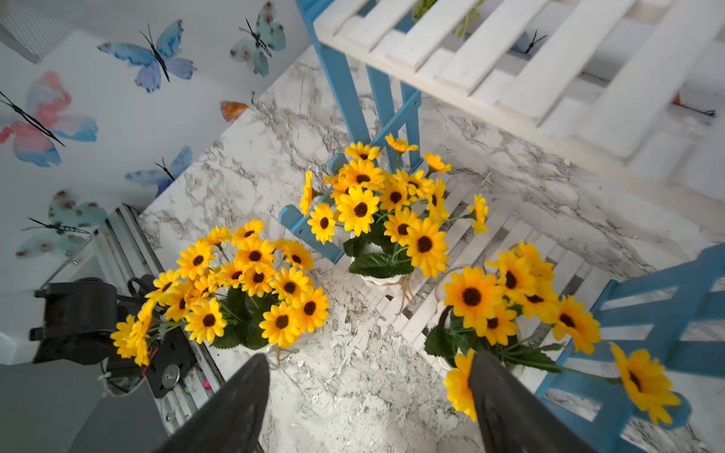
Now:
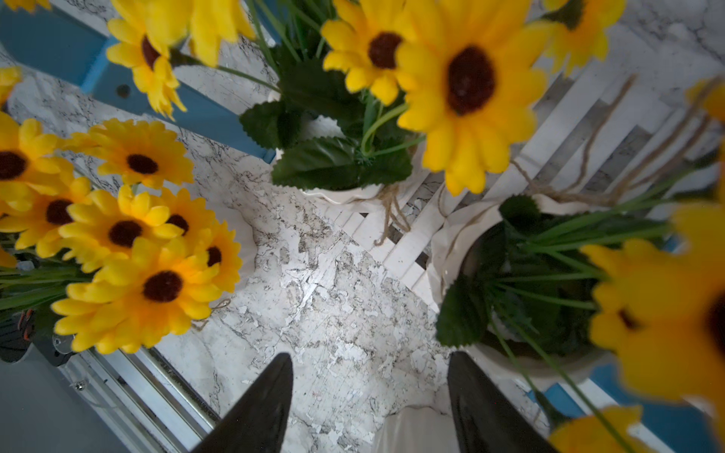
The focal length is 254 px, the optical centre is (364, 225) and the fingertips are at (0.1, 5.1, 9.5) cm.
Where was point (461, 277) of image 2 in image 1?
[437, 326]
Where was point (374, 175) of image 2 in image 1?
[397, 271]
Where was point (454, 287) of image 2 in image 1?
[435, 329]
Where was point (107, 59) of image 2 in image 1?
[302, 221]
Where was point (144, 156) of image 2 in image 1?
[297, 255]
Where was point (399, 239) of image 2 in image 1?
[411, 316]
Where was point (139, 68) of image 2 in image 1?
[316, 226]
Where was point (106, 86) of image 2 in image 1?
[297, 229]
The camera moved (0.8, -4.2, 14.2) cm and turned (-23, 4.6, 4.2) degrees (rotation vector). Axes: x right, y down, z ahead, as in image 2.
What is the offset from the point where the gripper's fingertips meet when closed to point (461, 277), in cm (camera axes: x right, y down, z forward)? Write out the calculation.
Match in image 1: (437, 326)
Lens distortion: small, but non-square pixels can throw off triangulation
Depth ~ 12.5 cm
Right of the camera ~ 4.8 cm
Down from the camera ~ 2.4 cm
Offset = (right, down, depth) - fingertips = (4.8, 2.4, 12.5) - (0.1, 5.1, 9.5) = (4.7, -2.7, 3.0) cm
Would closing now pinch that exact spot? no
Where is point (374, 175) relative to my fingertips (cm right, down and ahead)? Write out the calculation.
Match in image 1: (397, 271)
Lens distortion: small
With the camera's turn undone = (397, 271) rotated by (23, -4.6, -4.2) degrees = (376, 166)
Disparity in y = 166 - 175 = -9 px, too small to triangulate
Depth ~ 12.7 cm
Right of the camera ~ 0.5 cm
Down from the camera ~ -2.3 cm
Offset = (right, down, depth) - fingertips = (0.5, -2.3, 12.7) - (0.1, 5.1, 9.5) = (0.4, -7.4, 3.2) cm
Would closing now pinch that exact spot? no
